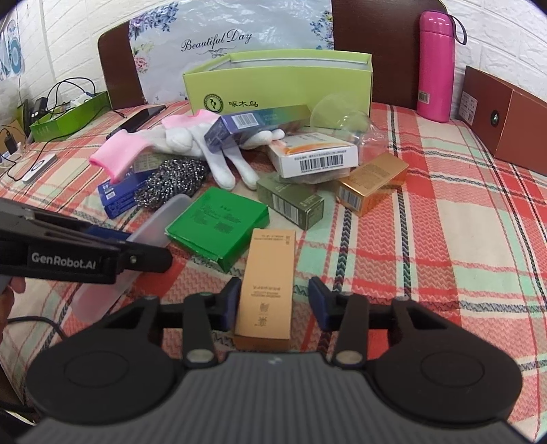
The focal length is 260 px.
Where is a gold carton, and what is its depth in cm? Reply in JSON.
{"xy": [373, 181], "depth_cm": 20.9}
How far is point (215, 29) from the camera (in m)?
0.402
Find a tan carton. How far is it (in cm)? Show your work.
Pixel: (268, 290)
Endpoints: (242, 280), (293, 287)
Size in the image = √((293 − 242)² + (287 − 280)²) = 51 px
Physical size ≈ 2.7 cm
Distance = focal length × physical size ÷ size in the image = 260 × 2.7 ÷ 51 = 13.8 cm
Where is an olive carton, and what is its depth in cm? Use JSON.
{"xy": [291, 202], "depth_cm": 20.0}
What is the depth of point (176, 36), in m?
0.426
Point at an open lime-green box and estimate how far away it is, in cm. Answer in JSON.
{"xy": [280, 85], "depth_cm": 30.4}
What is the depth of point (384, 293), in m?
0.157
